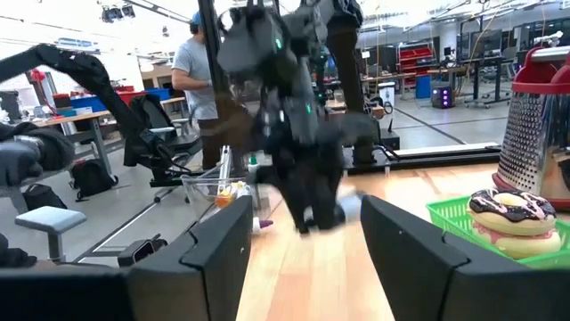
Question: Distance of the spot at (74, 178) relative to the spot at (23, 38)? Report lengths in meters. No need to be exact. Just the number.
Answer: 2.6

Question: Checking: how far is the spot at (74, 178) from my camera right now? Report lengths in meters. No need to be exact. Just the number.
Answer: 3.5

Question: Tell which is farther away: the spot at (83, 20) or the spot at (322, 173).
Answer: spot at (83, 20)

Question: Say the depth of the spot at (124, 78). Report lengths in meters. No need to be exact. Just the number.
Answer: 4.9

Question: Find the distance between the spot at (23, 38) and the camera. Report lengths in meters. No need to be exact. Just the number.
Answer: 4.3

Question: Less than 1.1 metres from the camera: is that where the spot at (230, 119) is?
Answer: yes

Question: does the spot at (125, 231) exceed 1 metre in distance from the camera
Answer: yes

